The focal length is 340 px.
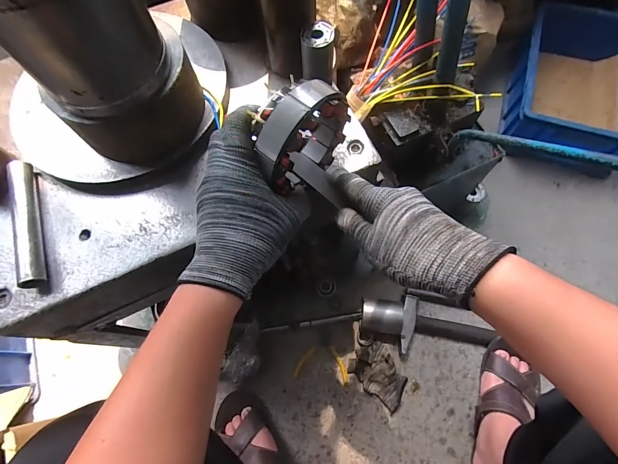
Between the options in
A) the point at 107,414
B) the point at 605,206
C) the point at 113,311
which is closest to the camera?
the point at 107,414

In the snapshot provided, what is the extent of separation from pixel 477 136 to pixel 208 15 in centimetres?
38.7

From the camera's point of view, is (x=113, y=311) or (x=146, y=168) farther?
(x=113, y=311)

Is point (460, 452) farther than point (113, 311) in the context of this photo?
Yes

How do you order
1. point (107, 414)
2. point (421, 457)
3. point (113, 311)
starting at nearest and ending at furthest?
point (107, 414) < point (113, 311) < point (421, 457)

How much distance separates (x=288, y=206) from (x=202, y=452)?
0.695ft

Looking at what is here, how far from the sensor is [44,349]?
0.751 metres

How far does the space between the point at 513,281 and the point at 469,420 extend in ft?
1.954

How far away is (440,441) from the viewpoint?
67.5 centimetres

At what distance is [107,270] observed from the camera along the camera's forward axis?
1.196 feet

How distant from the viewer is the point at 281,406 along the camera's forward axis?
0.709 m

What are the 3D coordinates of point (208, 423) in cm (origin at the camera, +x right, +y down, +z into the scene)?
(-8.1, 15.5, 27.3)

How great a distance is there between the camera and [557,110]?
3.076 feet

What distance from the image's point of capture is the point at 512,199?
2.785 ft

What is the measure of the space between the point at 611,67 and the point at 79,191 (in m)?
1.302

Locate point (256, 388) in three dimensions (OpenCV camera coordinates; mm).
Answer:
(-110, 330, 714)

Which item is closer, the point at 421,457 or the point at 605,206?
the point at 421,457

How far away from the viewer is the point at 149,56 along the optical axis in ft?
1.028

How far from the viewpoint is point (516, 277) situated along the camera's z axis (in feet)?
0.781

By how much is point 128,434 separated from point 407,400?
24.08 inches

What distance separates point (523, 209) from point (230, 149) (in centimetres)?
81.6

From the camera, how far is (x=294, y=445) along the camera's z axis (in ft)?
2.223

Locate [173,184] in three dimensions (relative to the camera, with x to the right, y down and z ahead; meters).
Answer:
(-0.160, -0.056, 0.398)
